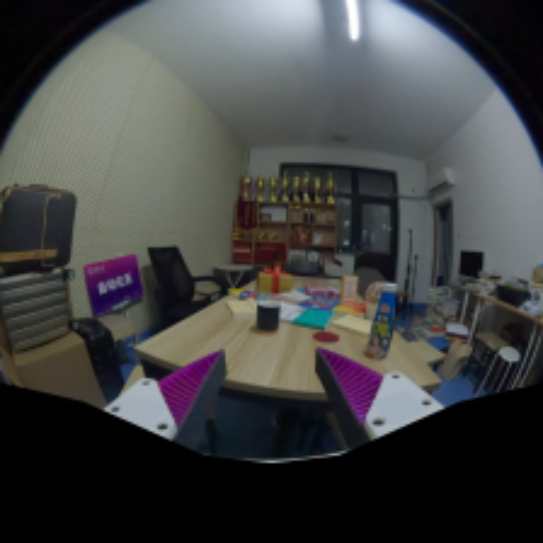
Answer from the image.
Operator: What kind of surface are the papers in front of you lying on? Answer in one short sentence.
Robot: They are lying on a light wooden table.
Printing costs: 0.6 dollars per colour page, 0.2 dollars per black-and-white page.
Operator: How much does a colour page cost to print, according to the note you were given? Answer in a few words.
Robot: 0.6 dollars per page
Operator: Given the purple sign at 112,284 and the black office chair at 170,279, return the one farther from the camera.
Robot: The black office chair is deeper.
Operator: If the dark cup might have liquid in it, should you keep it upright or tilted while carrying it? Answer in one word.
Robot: Upright
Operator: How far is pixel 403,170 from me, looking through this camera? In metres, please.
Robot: Estimated at 3.27 meters.
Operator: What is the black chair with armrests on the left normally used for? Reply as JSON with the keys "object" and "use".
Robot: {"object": "black chair", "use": "sitting"}
